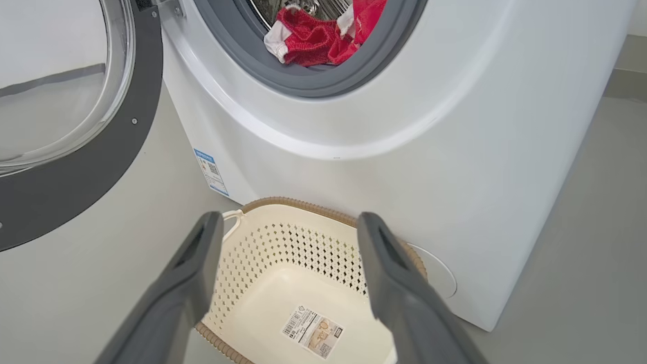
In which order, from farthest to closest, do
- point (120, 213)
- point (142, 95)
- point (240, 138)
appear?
point (120, 213) → point (240, 138) → point (142, 95)

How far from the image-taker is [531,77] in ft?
0.834

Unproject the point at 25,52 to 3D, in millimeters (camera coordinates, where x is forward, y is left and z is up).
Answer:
(345, 352, 154)

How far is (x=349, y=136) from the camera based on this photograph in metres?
0.413

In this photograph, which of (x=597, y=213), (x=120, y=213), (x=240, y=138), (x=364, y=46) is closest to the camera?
(x=364, y=46)

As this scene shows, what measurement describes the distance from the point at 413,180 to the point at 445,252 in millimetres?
102

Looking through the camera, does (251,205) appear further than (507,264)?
Yes

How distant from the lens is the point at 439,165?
345mm

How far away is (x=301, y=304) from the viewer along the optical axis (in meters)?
0.524

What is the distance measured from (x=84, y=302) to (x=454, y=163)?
64.0cm

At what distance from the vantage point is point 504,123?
0.285 meters

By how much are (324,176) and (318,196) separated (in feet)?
0.158

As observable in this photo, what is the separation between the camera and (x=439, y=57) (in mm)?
297

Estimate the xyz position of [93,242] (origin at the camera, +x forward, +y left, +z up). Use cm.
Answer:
(67.3, 49.5, -13.3)

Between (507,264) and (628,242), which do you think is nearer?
(507,264)

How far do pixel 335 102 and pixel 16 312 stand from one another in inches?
26.88

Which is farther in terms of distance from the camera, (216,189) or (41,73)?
(216,189)

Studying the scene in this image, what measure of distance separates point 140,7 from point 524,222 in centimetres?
50.9

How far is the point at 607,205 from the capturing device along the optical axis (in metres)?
0.625

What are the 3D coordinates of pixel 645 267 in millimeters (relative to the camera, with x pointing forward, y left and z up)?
(533, -459, -121)

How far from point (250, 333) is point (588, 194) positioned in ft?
2.046

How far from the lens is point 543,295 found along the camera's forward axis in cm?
51.6

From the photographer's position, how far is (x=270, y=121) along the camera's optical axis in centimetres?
48.8
